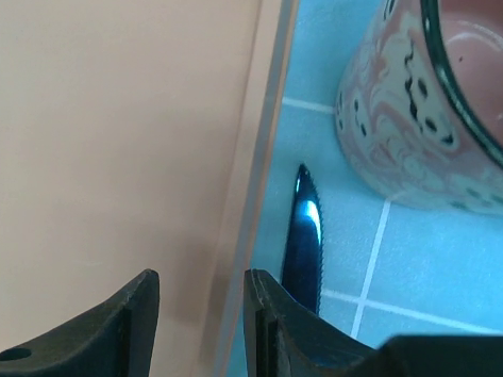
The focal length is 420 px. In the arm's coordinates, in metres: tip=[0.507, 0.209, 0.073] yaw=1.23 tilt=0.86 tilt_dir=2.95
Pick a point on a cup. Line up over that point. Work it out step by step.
Cup: at (450, 98)
Where the gripper would land: (209, 270)
Gap right in the picture ≈ 0.058 m
Gap up in the picture ≈ 0.043 m
Picture right, in the arm's axes = (cos(yaw), sin(yaw)) = (cos(1.23), sin(1.23)) = (0.334, 0.942)
Picture up, in the arm's axes = (-sin(yaw), cos(yaw)) = (-0.942, 0.334)
Move = gap right × picture right + gap up × picture up = 0.058 × (0.334, 0.942) + 0.043 × (-0.942, 0.334) = (-0.021, 0.069) m
New position = tip + move = (0.507, 0.209) + (-0.021, 0.069) = (0.486, 0.278) m
Length of the move = √((-0.021)² + 0.069²) = 0.072 m
Already lined up (within 0.02 m)? 0.072 ≥ 0.02, so no
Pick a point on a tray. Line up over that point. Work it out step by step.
Tray: at (79, 124)
Where the gripper would land: (209, 270)
Gap right in the picture ≈ -0.062 m
Gap up in the picture ≈ 0.063 m
Picture right, in the arm's axes = (cos(yaw), sin(yaw)) = (cos(1.23), sin(1.23)) = (0.334, 0.942)
Picture up, in the arm's axes = (-sin(yaw), cos(yaw)) = (-0.942, 0.334)
Move = gap right × picture right + gap up × picture up = -0.062 × (0.334, 0.942) + 0.063 × (-0.942, 0.334) = (-0.080, -0.037) m
New position = tip + move = (0.507, 0.209) + (-0.080, -0.037) = (0.427, 0.172) m
Length of the move = √((-0.080)² + (-0.037)²) = 0.088 m
Already lined up (within 0.02 m)? 0.088 ≥ 0.02, so no
